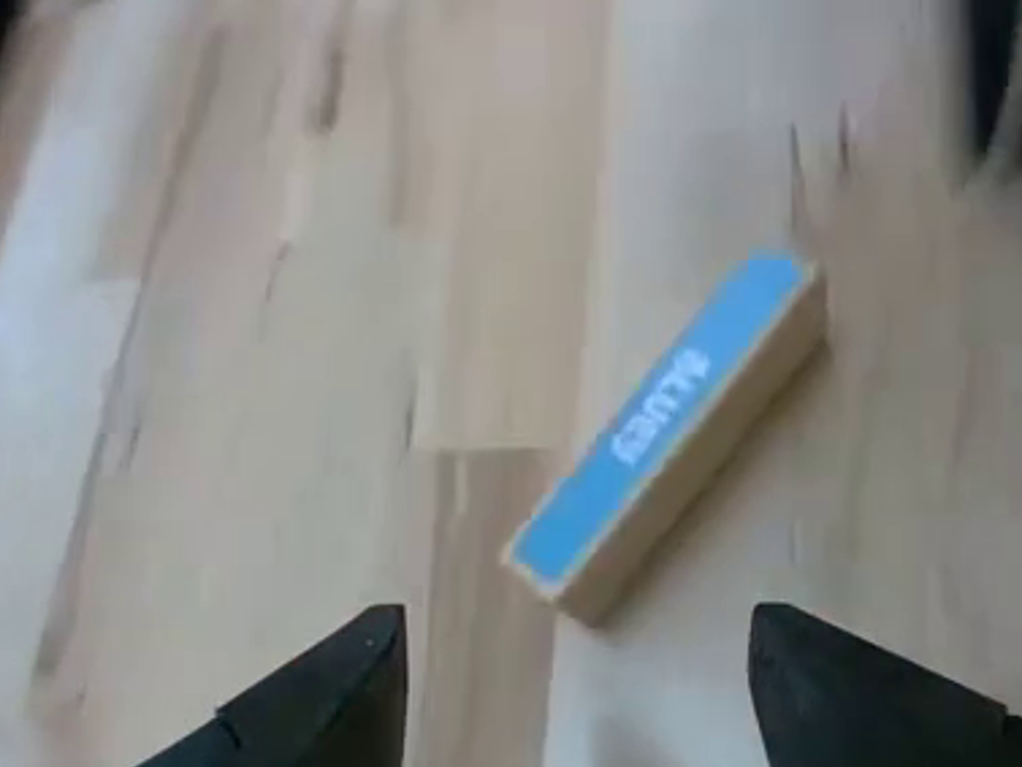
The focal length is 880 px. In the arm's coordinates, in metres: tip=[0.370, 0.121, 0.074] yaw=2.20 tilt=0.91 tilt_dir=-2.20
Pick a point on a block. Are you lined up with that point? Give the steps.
Block: at (660, 451)
Going straight down, the gripper lands at: (672, 746)
Offset right in the picture ≈ 0.007 m
Offset up in the picture ≈ 0.046 m
Picture right, in the arm's axes = (cos(yaw), sin(yaw)) = (cos(2.20), sin(2.20)) = (-0.589, 0.808)
Picture up, in the arm's axes = (-sin(yaw), cos(yaw)) = (-0.808, -0.589)
Move = offset right · picture right + offset up · picture up = 0.007 · (-0.589, 0.808) + 0.046 · (-0.808, -0.589) = (-0.041, -0.021) m
New position = tip + move = (0.370, 0.121) + (-0.041, -0.021) = (0.329, 0.100) m
Distance to move = √((-0.041)² + (-0.021)²) = 0.046 m
Lined up (within 0.02 m)? 0.046 ≥ 0.02, so no
